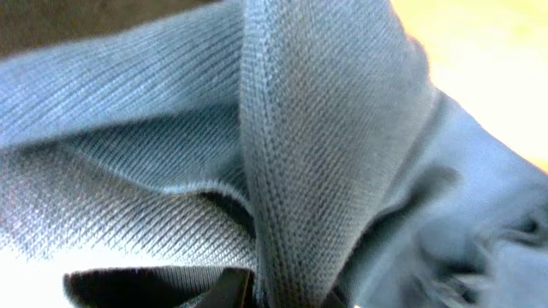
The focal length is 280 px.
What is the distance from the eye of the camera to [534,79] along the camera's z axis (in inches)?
8.37

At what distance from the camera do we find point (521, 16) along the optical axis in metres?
0.195

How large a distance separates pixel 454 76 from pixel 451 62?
0.037ft

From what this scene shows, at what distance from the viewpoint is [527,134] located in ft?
0.751

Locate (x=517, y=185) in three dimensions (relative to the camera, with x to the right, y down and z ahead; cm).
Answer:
(21.8, 2.7, 24.7)

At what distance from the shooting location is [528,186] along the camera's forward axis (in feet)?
0.809

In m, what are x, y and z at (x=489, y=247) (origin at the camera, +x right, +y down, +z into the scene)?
(0.210, 0.091, 0.270)

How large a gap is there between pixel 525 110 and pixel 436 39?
0.103 metres

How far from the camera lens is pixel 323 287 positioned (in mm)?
62

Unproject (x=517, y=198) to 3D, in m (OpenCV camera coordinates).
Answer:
(0.223, 0.040, 0.253)

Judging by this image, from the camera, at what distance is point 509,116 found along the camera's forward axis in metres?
0.221

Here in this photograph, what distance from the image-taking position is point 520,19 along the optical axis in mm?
195

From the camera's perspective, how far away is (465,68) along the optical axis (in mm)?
203

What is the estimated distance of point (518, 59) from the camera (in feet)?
0.673

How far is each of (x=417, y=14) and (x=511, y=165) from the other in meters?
0.160

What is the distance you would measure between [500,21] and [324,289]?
23.4 centimetres
